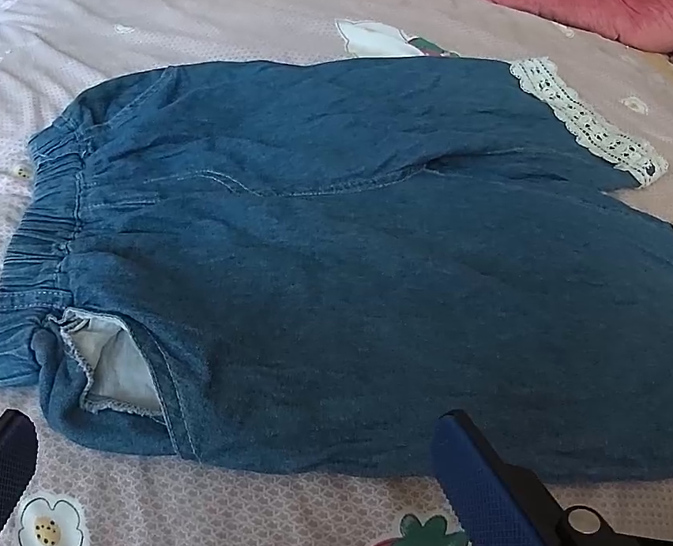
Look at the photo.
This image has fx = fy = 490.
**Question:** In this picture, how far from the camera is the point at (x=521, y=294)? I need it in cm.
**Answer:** 25.1

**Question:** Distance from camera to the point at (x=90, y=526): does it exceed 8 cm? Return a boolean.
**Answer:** true

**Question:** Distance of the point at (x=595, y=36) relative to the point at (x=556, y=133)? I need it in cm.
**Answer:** 47.5

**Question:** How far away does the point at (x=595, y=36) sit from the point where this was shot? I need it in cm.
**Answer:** 69.4

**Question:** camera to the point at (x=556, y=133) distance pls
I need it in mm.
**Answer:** 411

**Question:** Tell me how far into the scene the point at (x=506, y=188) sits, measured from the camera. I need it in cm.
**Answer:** 31.3

